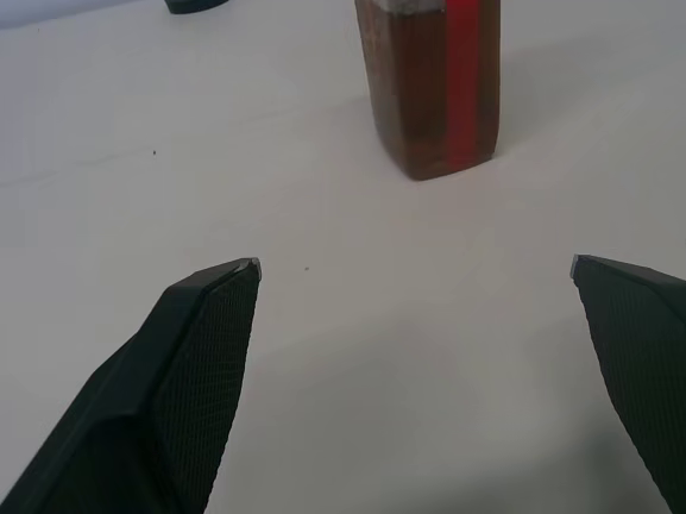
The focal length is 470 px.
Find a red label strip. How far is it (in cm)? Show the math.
Pixel: (466, 121)
Opposite edges: (446, 56), (478, 56)
Size in the image = 478 − 446 = 32 px
Physical size ≈ 1.2 cm
Distance from the camera = focal length × physical size ÷ size in the image = 470 × 1.2 ÷ 32 = 17.6 cm
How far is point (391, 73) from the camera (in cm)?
17.3
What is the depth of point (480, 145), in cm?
19.7
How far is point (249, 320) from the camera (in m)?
0.095
